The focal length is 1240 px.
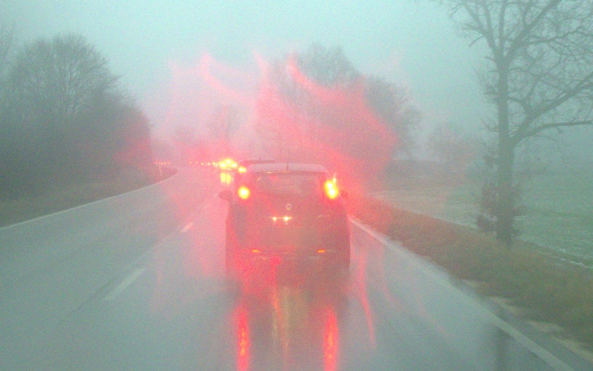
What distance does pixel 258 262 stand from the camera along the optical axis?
15488 mm

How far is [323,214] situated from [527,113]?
1720 centimetres

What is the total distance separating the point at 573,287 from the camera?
1418 cm

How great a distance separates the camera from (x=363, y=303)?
50.8 feet

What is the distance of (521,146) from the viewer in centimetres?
3190

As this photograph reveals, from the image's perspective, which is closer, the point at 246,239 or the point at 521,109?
the point at 246,239

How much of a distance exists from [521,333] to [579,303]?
1299 millimetres

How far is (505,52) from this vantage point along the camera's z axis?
1238 inches

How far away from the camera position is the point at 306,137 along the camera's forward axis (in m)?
15.6

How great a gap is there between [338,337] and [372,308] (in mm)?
573

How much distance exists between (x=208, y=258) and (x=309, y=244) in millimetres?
1282

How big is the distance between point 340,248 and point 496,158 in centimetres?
1774

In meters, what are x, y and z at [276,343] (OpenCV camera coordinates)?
(-0.25, 1.94, 15.38)

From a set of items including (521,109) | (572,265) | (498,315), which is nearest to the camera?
(498,315)

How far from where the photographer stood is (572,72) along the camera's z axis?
29580 millimetres

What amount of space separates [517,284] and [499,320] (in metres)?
2.53

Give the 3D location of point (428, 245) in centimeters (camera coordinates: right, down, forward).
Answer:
(221, 100, 2078)

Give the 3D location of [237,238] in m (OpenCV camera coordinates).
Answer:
(-0.74, 0.67, 15.52)

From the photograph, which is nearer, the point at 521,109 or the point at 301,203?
the point at 301,203

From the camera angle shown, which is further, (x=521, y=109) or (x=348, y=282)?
(x=521, y=109)

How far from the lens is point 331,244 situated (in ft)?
51.0

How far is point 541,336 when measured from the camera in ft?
36.9

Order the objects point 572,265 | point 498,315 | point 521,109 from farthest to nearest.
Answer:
point 521,109 > point 572,265 > point 498,315
